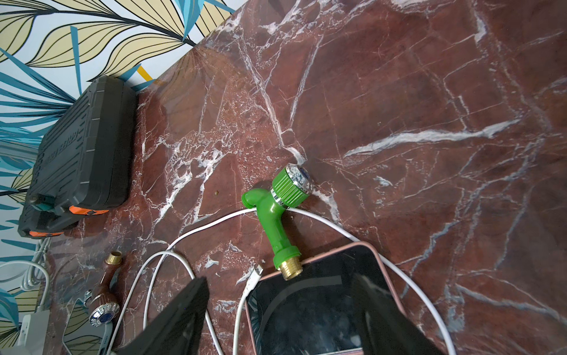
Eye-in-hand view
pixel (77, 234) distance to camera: 50.1 centimetres
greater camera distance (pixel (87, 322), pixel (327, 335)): pixel (87, 322)
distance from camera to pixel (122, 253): 37.9 centimetres
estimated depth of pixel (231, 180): 28.5 centimetres
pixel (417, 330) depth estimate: 6.3 centimetres
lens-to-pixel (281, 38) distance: 29.8 centimetres
